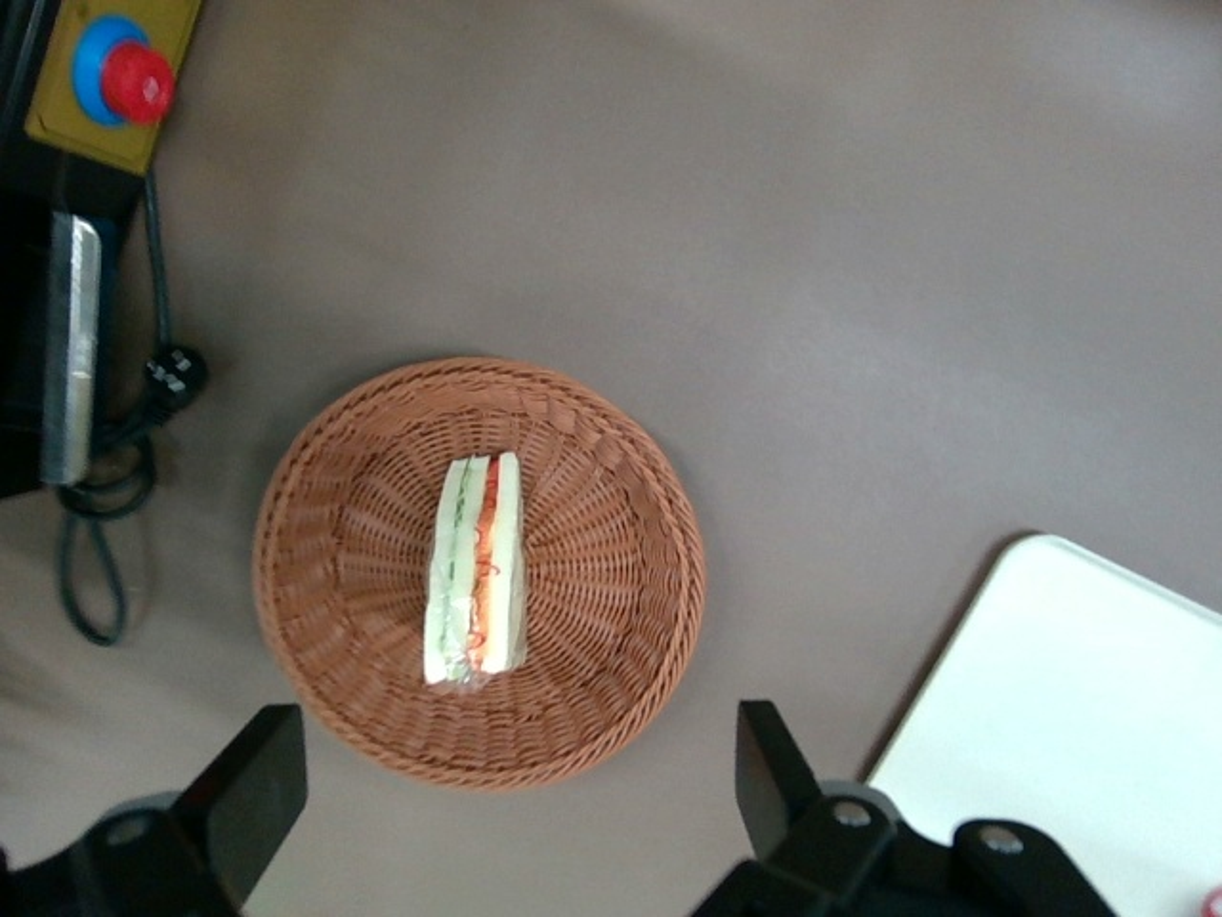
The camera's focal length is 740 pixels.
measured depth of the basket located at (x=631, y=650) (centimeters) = 51.7
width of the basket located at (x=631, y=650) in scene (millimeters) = 291
